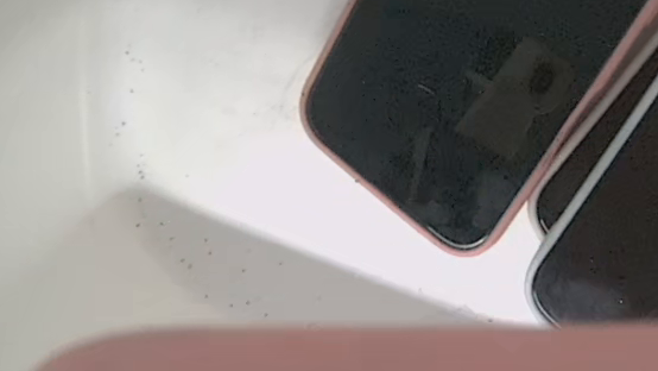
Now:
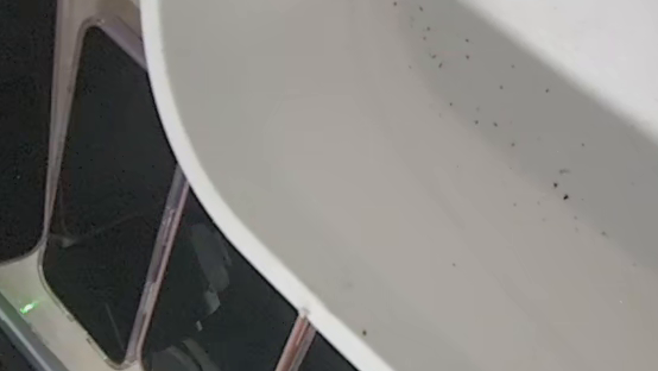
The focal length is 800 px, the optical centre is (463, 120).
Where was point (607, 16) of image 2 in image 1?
[308, 193]
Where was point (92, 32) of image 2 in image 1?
out of view
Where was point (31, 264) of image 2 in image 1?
out of view
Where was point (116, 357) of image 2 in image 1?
out of view
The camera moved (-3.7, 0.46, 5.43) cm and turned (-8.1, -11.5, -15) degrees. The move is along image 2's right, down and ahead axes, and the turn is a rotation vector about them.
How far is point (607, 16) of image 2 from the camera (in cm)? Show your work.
Same point in image 1: (308, 193)
Lens distortion: small, but non-square pixels can throw off triangulation
Depth ≈ 22.2 cm
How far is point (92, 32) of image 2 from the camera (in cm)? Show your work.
Same point in image 1: out of view, so can't triangulate
Depth ≈ 34.3 cm
